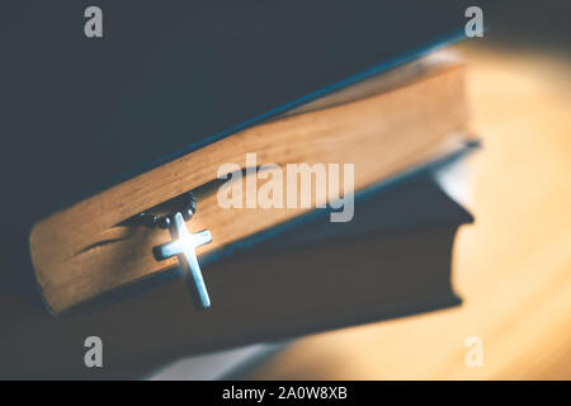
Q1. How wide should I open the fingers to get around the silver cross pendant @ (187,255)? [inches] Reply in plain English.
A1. The true width of the silver cross pendant @ (187,255) is 0.7 inches.

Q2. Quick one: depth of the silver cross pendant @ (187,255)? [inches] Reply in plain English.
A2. Along the camera's viewing axis, the silver cross pendant @ (187,255) is 10.5 inches out.

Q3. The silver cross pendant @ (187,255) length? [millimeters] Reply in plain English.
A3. The span of the silver cross pendant @ (187,255) along its longest direction is 31 millimeters.

